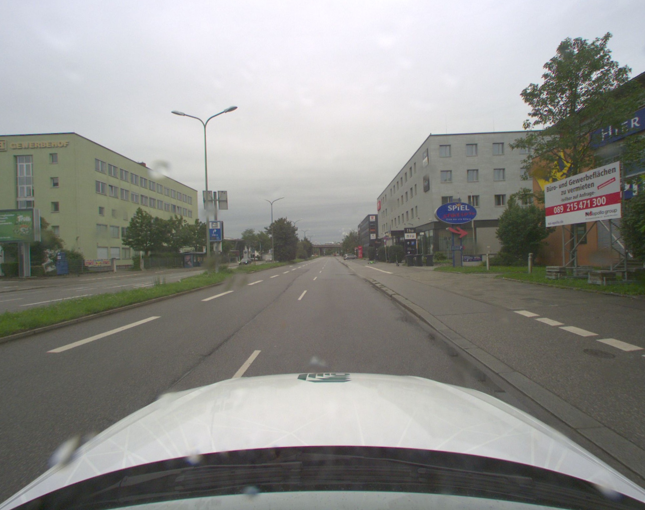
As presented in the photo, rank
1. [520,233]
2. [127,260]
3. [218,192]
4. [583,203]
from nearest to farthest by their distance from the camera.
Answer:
[583,203], [520,233], [218,192], [127,260]

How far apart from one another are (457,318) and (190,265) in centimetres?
5260

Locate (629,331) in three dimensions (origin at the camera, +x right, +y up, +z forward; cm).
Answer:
(492, -121, 518)

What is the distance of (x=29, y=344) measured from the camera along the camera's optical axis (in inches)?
228

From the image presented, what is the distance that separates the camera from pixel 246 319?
24.7ft

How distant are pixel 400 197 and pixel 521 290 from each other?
48682 millimetres

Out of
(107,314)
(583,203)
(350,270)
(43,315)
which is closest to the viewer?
(43,315)

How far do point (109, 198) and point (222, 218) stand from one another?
3789 centimetres

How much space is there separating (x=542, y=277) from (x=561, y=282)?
106cm

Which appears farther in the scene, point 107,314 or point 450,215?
point 450,215

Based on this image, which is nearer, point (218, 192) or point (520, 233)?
point (520, 233)

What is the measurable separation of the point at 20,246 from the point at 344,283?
94.0ft

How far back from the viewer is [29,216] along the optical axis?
26.9 meters

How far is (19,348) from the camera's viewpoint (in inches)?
211

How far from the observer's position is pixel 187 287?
45.2ft

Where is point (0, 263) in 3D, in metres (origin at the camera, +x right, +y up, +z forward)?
(-30.42, -0.82, 29.82)

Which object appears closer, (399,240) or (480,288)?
(480,288)

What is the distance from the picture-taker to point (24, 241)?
2697cm

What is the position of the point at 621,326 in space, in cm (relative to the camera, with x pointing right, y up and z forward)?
(503, -119, 543)

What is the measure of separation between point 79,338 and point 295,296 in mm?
6933

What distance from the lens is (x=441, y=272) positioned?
19.3m

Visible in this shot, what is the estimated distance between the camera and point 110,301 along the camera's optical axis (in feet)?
29.7

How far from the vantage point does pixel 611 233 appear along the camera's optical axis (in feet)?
29.8
